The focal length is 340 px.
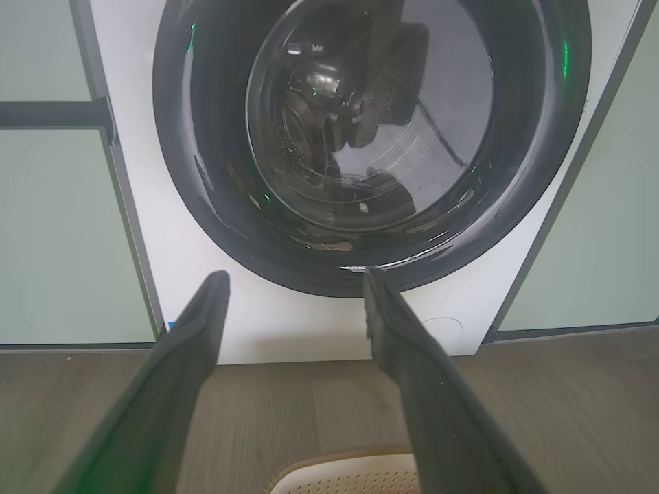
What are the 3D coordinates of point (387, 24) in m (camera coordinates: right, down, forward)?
(0.063, -0.245, 0.365)

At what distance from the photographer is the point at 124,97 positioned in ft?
1.177

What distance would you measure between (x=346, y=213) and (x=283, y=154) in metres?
0.122

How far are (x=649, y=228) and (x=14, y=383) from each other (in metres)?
1.182

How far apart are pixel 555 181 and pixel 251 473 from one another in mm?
632

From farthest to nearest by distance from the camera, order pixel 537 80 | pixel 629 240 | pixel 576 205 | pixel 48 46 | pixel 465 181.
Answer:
1. pixel 629 240
2. pixel 576 205
3. pixel 465 181
4. pixel 537 80
5. pixel 48 46

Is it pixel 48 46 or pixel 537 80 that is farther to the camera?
pixel 537 80

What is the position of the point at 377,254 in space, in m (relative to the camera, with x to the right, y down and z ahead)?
(0.068, 0.011, 0.498)

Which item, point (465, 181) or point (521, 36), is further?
point (465, 181)

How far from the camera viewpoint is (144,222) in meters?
0.447

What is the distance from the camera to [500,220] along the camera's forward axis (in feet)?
1.583

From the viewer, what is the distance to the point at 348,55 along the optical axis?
37.8 cm

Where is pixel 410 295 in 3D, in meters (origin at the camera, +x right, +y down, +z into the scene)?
(0.136, 0.082, 0.588)

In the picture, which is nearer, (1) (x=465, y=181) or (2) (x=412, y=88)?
(2) (x=412, y=88)

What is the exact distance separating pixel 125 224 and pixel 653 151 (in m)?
0.788

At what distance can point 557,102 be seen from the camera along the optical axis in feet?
1.326

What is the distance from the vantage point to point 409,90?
1.344ft

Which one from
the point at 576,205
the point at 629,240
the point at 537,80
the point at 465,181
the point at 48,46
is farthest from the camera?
the point at 629,240

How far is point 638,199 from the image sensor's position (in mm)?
567

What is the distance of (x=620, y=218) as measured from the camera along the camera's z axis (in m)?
0.584

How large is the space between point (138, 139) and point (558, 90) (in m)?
0.499

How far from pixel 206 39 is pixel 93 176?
0.232 m

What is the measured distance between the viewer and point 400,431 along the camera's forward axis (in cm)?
59.5
